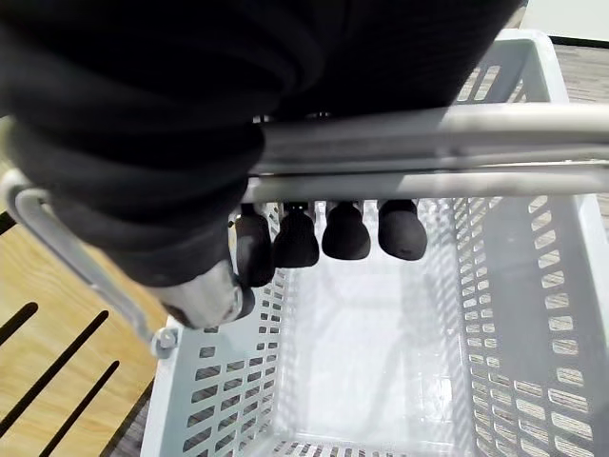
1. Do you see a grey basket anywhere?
Yes
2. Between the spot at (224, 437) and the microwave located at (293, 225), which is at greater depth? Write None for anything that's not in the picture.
None
